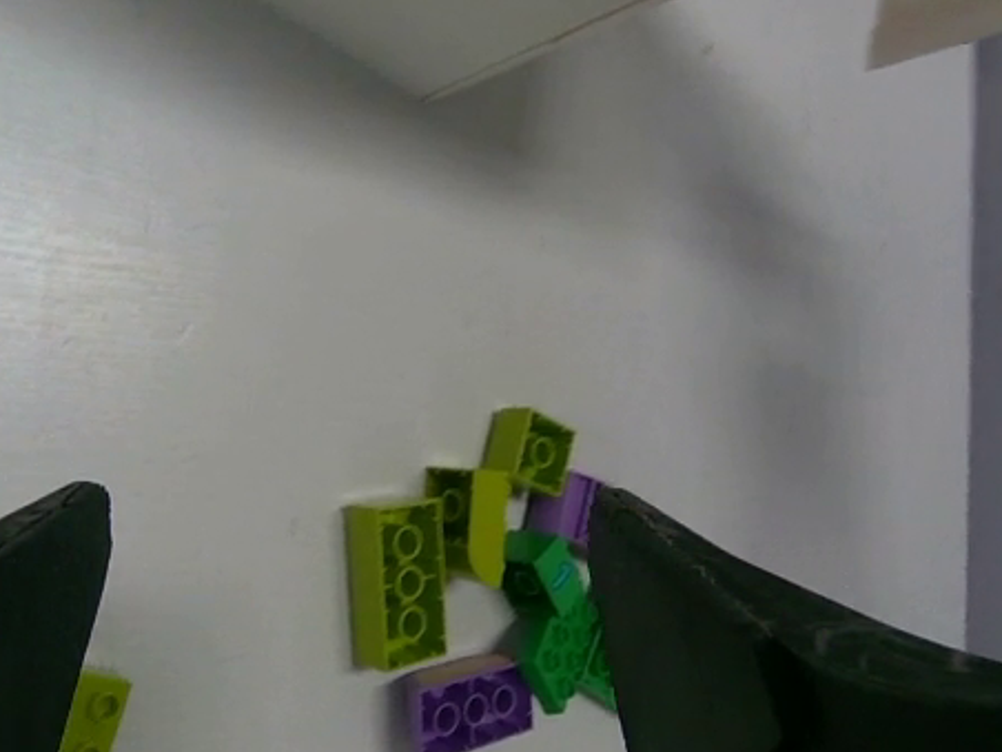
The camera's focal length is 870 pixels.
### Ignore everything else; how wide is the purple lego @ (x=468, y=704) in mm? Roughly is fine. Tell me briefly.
Around 38 mm across.

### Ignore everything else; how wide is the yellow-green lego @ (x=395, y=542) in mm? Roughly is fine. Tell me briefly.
Around 38 mm across.

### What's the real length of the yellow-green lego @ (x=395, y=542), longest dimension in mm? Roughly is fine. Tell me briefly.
Roughly 63 mm at its longest.

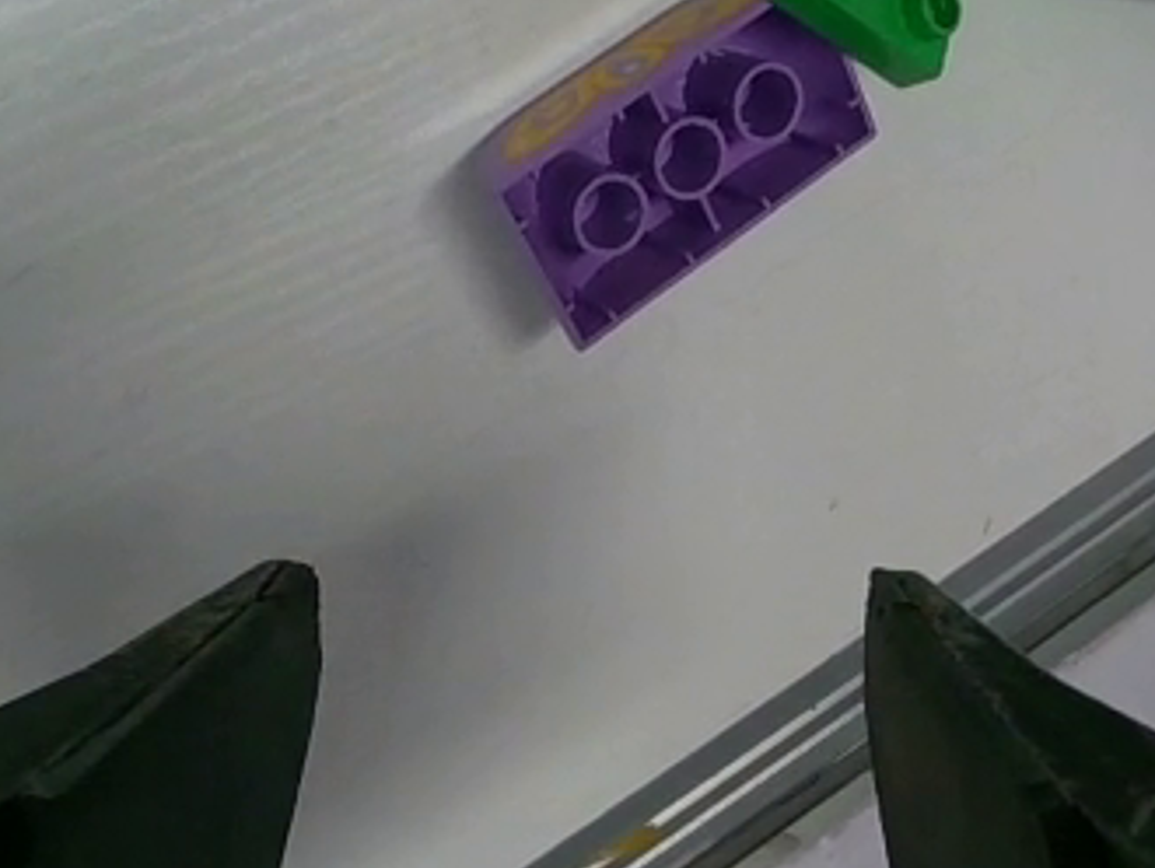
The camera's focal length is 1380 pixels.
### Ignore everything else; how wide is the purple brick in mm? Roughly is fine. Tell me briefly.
Around 36 mm across.

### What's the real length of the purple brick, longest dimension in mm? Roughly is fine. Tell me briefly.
Roughly 58 mm at its longest.

